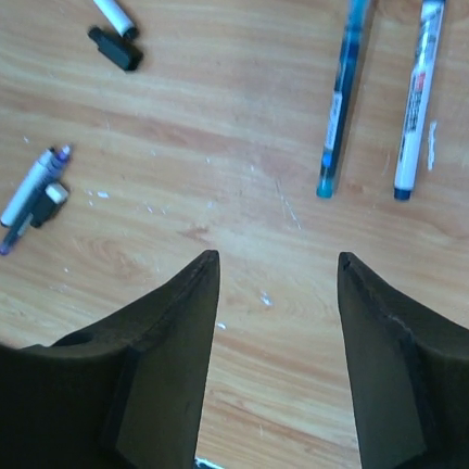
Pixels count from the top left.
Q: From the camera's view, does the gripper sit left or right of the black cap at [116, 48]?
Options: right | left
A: right
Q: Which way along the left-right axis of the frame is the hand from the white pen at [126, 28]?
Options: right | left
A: right
